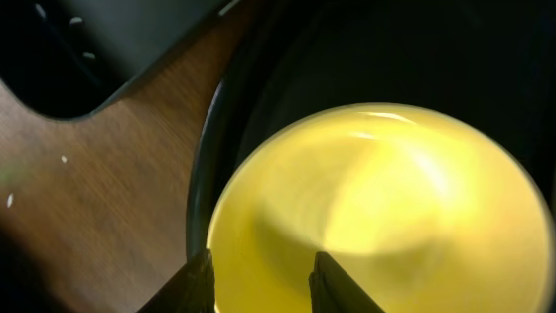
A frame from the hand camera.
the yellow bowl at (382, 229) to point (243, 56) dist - 10.2 centimeters
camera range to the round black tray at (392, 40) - 14.5 centimeters
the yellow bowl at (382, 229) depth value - 15.6 centimeters
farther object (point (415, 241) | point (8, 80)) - point (415, 241)
